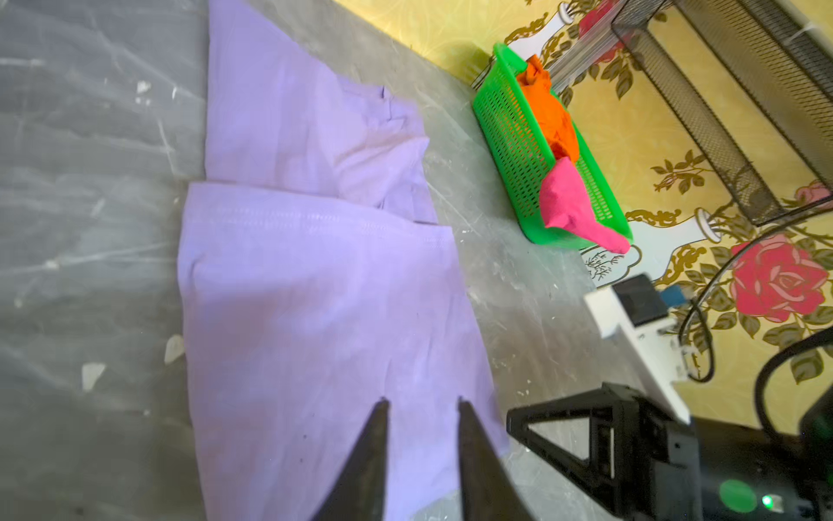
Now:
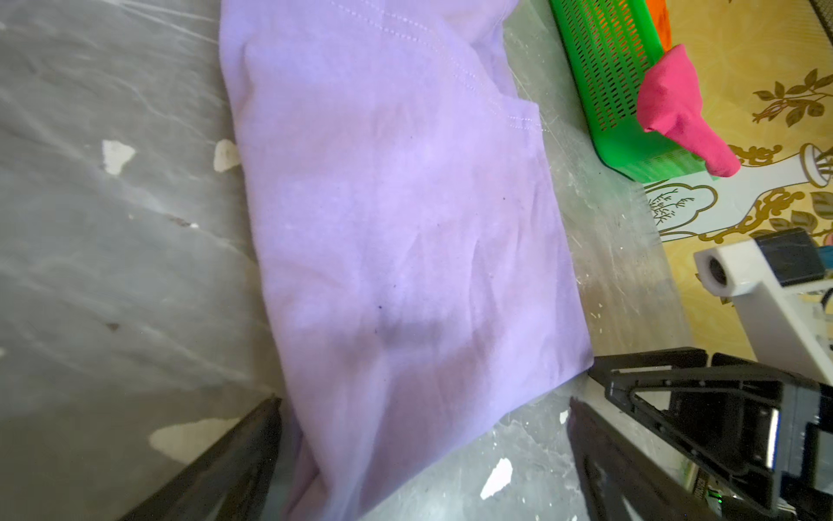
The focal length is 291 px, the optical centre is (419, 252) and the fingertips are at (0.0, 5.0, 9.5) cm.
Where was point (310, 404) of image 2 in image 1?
out of view
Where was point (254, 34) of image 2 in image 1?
[201, 254]
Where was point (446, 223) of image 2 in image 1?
[358, 352]
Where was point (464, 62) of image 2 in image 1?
[374, 221]
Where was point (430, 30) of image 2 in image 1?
[338, 216]
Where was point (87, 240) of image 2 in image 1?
[66, 447]
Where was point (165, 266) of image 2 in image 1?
[121, 452]
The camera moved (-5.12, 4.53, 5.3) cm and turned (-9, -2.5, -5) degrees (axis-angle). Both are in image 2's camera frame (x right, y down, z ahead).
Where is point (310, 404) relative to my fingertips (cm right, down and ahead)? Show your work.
Same point in image 1: out of view, so can't triangulate
Depth by eye ≈ 9.4 cm
Right of the camera ≈ -3.5 cm
Down from the camera ≈ 4.6 cm
Offset = (right, down, depth) - fingertips = (-3.5, 4.6, 9.4) - (0.0, 5.0, 9.5) = (-3.5, -0.4, -0.1) cm
Would closing now pinch that exact spot? maybe
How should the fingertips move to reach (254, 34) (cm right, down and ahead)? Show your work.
Same point in image 1: (201, 254)
Lens distortion: small, but non-square pixels can throw off triangulation
Depth by eye ≈ 11.5 cm
Right of the camera ≈ -6.6 cm
Down from the camera ≈ -8.1 cm
Offset = (right, down, depth) - fingertips = (-6.6, -8.1, 11.5) - (0.0, 5.0, 9.5) = (-6.6, -13.1, 2.0) cm
Would closing now pinch that exact spot? no
